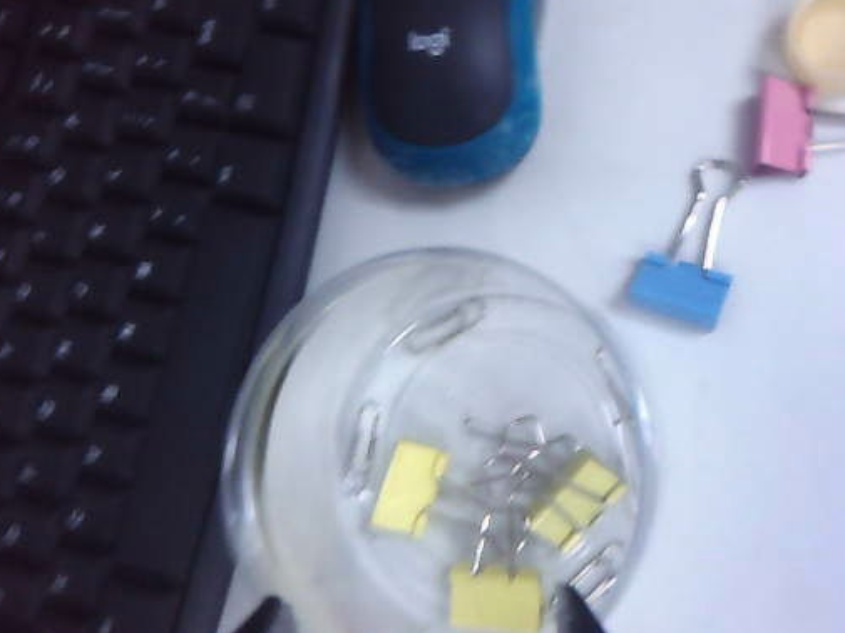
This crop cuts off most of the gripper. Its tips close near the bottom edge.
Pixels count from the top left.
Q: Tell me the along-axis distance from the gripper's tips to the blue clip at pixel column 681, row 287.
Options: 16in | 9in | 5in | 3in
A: 5in
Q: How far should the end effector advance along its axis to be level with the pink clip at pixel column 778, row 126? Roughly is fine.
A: 6in
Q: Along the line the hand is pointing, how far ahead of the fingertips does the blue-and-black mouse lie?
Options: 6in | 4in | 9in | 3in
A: 6in
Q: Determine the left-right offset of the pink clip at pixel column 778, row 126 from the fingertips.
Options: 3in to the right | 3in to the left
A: 3in to the right
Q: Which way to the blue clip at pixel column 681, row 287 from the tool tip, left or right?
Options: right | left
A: right
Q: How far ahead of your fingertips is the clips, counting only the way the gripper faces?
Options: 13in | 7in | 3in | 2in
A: 3in
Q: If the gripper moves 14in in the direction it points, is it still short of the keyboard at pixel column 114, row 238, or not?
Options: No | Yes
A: No
